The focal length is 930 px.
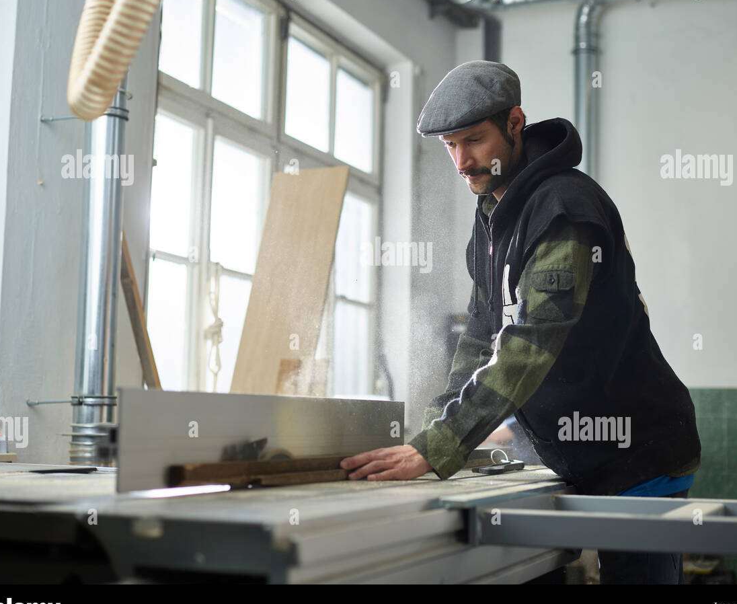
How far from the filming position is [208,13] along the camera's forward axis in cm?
432

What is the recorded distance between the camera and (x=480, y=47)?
6.14 metres

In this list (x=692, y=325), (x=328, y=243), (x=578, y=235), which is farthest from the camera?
(x=692, y=325)

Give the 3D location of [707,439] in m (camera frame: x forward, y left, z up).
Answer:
(5.26, -1.93, -0.78)

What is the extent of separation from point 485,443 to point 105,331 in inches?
53.6

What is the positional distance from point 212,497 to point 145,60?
9.87 ft

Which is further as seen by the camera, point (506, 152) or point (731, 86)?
point (731, 86)

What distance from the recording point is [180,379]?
13.4 feet

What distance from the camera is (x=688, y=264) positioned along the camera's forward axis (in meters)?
5.46

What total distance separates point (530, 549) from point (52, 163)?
2353mm

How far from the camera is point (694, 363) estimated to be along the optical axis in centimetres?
539

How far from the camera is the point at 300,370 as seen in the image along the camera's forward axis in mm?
3857

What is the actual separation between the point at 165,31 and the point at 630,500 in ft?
11.0

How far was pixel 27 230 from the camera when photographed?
3.03m

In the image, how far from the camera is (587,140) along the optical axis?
5.61 meters

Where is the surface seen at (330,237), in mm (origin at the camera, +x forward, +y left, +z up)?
(4014, 164, 277)

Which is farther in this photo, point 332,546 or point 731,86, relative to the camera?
point 731,86

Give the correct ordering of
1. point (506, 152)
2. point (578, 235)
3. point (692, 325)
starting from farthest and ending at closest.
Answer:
point (692, 325)
point (506, 152)
point (578, 235)

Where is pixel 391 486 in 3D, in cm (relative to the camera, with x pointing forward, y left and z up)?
(130, -3, -26)

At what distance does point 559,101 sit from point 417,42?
98 cm

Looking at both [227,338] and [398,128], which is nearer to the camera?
[227,338]

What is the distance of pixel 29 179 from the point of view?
9.97 feet

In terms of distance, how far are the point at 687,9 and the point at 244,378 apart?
3.64 meters
